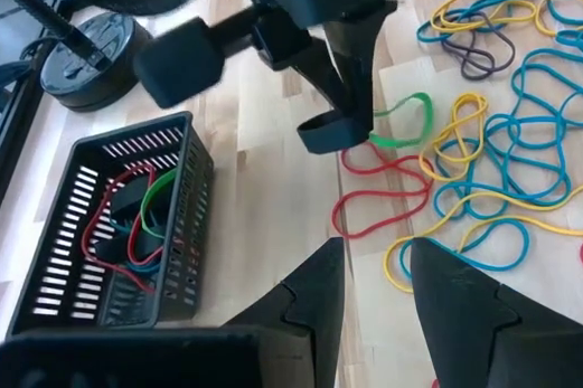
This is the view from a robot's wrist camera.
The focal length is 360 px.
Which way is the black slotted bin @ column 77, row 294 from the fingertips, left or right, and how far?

20.6 centimetres left

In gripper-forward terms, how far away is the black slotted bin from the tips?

12.2 centimetres

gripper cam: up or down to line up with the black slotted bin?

Down

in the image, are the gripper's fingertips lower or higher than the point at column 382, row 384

Higher

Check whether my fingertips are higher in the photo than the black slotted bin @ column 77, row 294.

Yes

